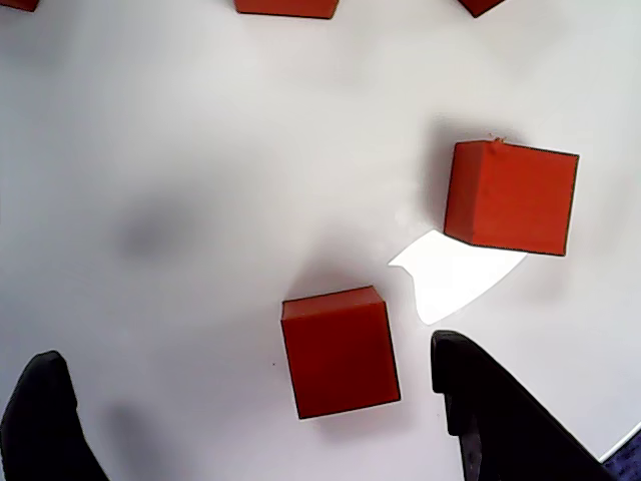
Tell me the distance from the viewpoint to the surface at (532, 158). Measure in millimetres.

~110 mm

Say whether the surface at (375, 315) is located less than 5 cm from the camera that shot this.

No

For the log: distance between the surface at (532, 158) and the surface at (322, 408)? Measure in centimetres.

~6.9 cm

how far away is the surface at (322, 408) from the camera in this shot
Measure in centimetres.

~11.2 cm

